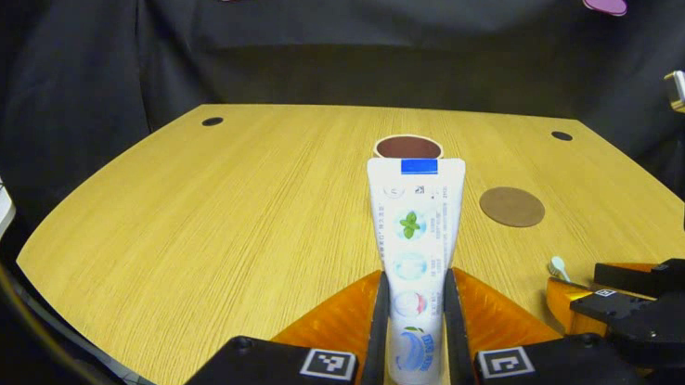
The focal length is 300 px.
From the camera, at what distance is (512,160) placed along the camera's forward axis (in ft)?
1.439

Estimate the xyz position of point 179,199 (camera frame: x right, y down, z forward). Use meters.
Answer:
(-0.248, 0.021, 0.400)

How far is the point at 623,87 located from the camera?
454 millimetres

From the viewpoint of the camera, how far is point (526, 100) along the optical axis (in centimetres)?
57.6

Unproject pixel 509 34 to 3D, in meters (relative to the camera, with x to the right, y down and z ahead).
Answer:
(0.345, -0.388, 0.481)

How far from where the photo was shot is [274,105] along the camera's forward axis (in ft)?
2.329

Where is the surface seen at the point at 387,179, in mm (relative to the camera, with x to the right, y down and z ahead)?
(19, -6, 124)

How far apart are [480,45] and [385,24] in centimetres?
21.7

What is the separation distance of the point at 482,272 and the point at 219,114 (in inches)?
26.93

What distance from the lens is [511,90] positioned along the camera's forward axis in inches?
22.39

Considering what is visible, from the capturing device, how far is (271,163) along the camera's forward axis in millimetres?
480

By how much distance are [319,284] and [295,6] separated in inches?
24.75

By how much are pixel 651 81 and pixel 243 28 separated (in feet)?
3.528

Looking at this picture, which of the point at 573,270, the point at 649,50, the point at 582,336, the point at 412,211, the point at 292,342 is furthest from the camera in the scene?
the point at 649,50

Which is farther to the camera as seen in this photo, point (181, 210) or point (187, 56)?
point (187, 56)

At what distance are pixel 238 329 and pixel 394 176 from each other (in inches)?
8.64

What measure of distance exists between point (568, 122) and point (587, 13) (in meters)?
0.334

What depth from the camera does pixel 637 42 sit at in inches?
14.48

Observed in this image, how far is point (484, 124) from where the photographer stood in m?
0.565

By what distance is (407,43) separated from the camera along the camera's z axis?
0.551 meters

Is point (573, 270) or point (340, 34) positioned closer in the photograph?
point (573, 270)

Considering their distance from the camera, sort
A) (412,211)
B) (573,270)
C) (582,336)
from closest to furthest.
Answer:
1. (582,336)
2. (412,211)
3. (573,270)
